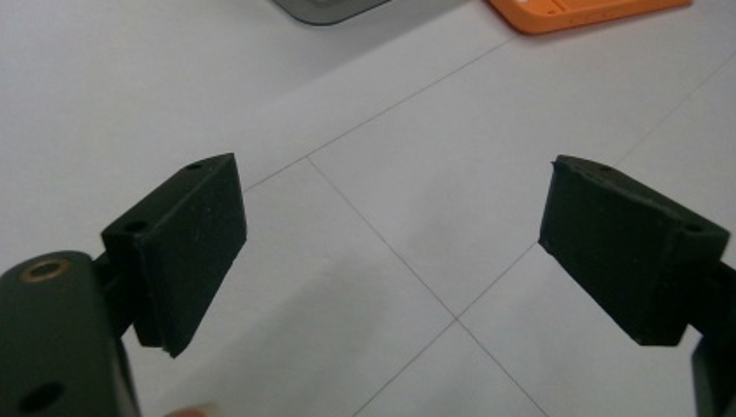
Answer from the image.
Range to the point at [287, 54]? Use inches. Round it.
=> 8 in
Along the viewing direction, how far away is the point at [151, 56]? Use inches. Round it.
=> 8 in
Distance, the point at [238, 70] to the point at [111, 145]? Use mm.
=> 70 mm
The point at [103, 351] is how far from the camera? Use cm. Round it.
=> 5 cm
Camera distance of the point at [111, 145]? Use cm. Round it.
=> 16 cm
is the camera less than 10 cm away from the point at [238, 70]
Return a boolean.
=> false
